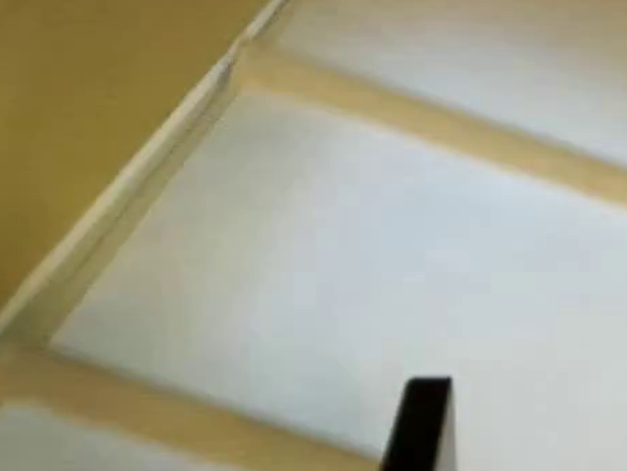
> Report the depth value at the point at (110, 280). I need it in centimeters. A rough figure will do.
46 centimeters
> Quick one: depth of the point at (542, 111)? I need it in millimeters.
575 millimeters
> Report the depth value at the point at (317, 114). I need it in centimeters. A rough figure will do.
55 centimeters
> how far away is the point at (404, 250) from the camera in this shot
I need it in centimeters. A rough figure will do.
48 centimeters
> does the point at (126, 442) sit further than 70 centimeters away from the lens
no
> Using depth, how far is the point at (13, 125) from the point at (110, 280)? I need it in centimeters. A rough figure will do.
11 centimeters
